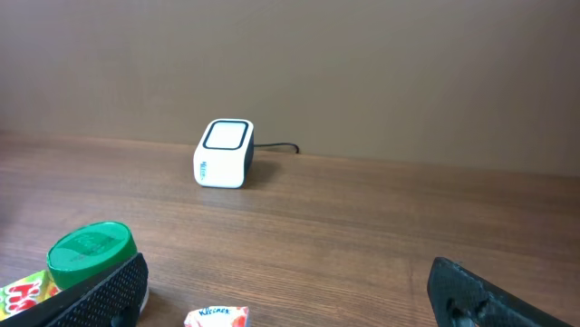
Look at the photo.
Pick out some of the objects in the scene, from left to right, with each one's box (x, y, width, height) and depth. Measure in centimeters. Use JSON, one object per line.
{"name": "yellow red snack package", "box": [0, 271, 60, 50], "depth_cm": 28.9}
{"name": "green lidded container", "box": [47, 222, 90, 68], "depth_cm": 24.9}
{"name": "white black box device", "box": [193, 119, 61, 69], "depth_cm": 49.4}

